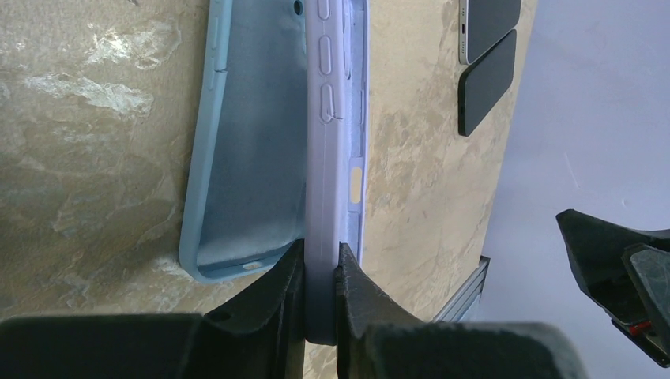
I'd like to know how much farther point (150, 294) is than point (126, 155) from where the camera is.
20 mm
Quick one: point (182, 243) or point (152, 88), which is farther out from the camera?
[a] point (182, 243)
[b] point (152, 88)
[a] point (182, 243)
How far back from the lens is point (320, 182)?
[a] 198 mm
[b] 363 mm
[c] 108 mm
[d] 59 mm
[c] 108 mm
Range to point (333, 76)?
[a] 29 mm
[b] 55 mm
[c] 15 mm
[d] 104 mm
[d] 104 mm
Find the distance between point (66, 140) and the camera.
[a] 105 mm
[b] 53 mm
[a] 105 mm
Based on this photo, what's the distance between point (126, 155) and point (333, 76)?
[a] 169 mm
[b] 78 mm
[b] 78 mm
